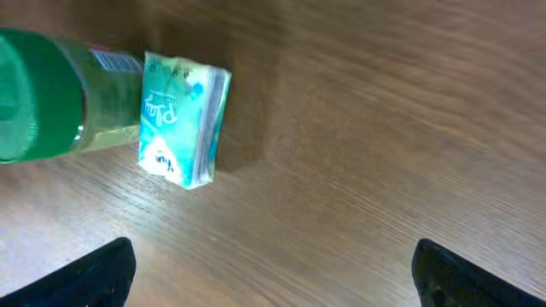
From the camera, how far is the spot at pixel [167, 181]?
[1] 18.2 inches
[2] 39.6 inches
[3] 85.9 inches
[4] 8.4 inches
4
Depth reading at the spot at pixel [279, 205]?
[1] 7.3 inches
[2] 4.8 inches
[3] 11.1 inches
1
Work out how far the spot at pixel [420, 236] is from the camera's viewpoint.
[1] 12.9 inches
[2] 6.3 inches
2
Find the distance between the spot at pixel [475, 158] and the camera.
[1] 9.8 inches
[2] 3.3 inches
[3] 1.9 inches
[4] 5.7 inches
4
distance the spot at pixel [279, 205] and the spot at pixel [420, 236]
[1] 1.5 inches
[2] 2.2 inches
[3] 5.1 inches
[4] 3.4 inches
4
